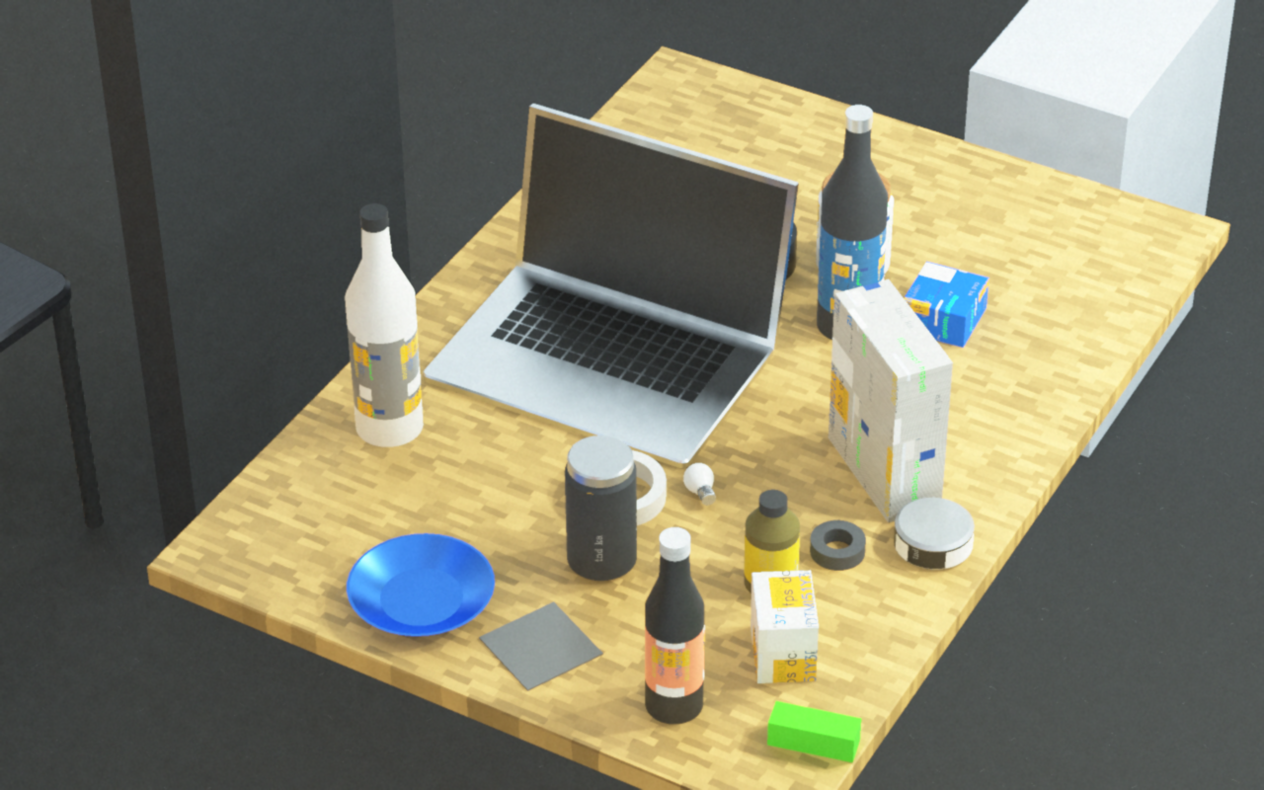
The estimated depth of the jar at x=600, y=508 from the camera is 330 cm.
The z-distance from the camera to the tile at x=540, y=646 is 330 cm.
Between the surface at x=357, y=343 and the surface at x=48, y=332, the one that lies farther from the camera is the surface at x=48, y=332.
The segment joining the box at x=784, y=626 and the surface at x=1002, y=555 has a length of 33 cm.
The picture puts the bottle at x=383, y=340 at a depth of 344 cm.
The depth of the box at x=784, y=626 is 321 cm.
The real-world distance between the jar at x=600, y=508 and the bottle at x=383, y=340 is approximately 33 cm.
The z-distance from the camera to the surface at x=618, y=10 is 588 cm.
